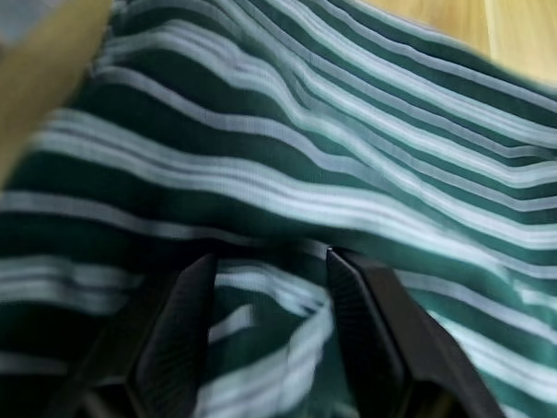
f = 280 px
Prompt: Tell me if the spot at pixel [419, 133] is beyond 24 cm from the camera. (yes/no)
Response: No.

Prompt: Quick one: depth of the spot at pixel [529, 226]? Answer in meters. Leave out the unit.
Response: 0.148

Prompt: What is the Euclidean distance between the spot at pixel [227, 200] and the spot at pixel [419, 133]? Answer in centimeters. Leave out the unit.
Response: 12.5

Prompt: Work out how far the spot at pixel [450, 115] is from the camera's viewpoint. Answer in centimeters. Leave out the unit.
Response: 17.5

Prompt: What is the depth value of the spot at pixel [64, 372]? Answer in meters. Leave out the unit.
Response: 0.075

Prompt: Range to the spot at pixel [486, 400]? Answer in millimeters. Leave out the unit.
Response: 49

